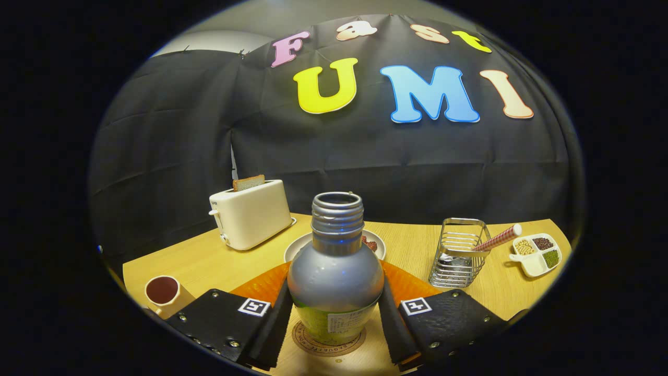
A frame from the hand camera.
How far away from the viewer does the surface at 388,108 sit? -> 48.2 cm.
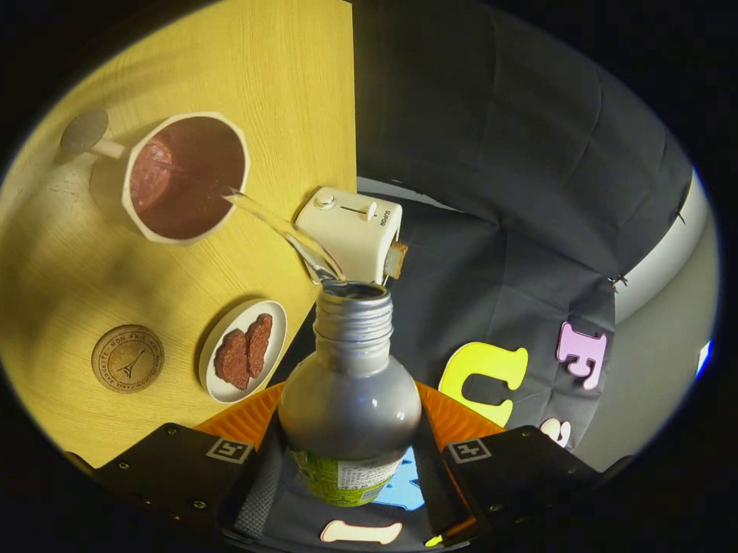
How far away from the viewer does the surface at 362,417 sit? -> 8.1 cm.
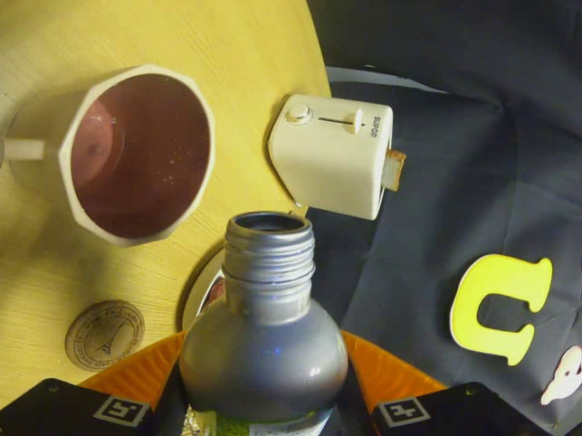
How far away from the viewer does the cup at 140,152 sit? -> 16.5 cm.
